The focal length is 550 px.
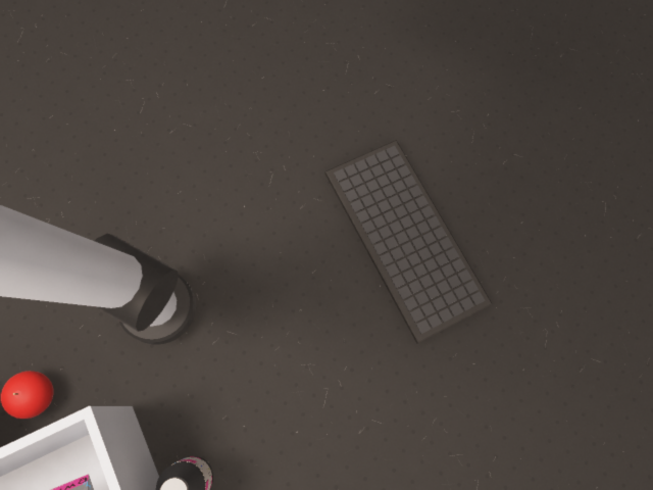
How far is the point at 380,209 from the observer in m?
0.855

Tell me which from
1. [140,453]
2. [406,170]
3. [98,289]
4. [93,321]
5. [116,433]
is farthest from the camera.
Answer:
[406,170]

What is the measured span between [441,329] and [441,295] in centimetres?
5.0

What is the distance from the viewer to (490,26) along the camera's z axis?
3.225 ft

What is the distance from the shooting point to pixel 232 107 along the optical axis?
0.903 m

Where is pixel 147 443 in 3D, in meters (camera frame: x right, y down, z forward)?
(-0.245, 0.271, 0.751)

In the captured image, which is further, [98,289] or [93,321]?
[93,321]

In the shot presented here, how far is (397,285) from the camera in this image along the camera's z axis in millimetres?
820

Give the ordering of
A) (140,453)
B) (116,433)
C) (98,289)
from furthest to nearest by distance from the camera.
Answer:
1. (140,453)
2. (116,433)
3. (98,289)

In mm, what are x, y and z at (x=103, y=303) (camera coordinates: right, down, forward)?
(-221, 58, 545)

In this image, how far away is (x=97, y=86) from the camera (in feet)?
2.942

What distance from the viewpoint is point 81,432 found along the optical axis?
2.256ft

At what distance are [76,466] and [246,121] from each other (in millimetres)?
561

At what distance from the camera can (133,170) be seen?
86.0 cm

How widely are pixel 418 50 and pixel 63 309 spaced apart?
0.712 metres

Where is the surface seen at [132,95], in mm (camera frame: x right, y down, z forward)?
(-317, -244, 896)

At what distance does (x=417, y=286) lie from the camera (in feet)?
2.695

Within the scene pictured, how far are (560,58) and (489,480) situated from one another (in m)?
0.715

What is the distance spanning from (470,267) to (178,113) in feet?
1.730

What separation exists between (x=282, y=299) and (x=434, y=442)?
298mm

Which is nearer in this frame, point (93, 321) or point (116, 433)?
point (116, 433)

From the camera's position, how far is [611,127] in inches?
37.06
